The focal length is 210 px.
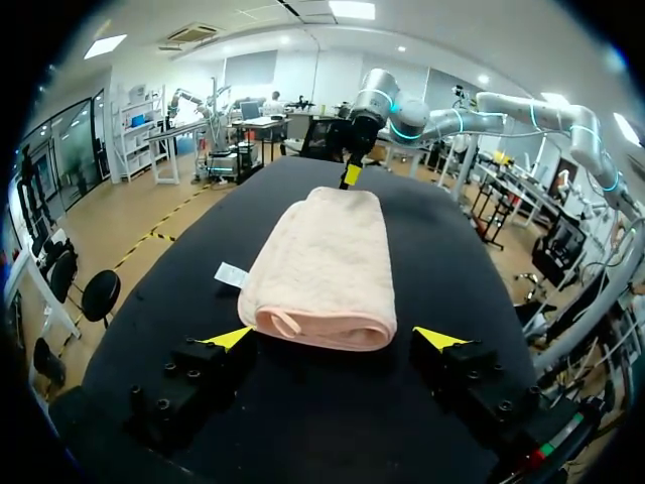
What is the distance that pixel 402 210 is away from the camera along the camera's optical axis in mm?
526

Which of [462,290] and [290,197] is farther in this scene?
[290,197]

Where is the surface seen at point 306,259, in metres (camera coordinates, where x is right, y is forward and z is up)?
(-0.031, 0.280, -0.014)

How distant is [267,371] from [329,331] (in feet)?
0.270

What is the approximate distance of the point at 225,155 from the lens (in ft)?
6.739

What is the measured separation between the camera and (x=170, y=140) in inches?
69.44

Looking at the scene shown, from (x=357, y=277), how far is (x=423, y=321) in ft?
0.396

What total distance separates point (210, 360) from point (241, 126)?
2.200 m

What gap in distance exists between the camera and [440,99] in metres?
3.002

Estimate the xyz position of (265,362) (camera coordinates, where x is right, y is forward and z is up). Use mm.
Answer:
(-72, 204, -125)

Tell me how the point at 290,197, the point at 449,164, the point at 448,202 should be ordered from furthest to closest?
1. the point at 449,164
2. the point at 448,202
3. the point at 290,197

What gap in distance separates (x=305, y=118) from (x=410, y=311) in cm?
337.2

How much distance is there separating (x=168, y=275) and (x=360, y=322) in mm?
296

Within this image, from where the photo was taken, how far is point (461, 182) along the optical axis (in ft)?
6.621

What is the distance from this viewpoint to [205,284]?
0.271 meters

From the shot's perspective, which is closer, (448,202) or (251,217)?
(251,217)

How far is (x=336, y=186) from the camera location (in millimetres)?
584

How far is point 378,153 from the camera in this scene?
2821 millimetres

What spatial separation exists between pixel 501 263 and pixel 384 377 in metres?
2.375

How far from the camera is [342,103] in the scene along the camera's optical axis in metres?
2.911

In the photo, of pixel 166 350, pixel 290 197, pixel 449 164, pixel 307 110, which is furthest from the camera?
pixel 307 110

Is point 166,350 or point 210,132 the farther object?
point 210,132

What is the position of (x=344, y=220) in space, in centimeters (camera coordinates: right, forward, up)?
(2.3, 36.5, 5.0)
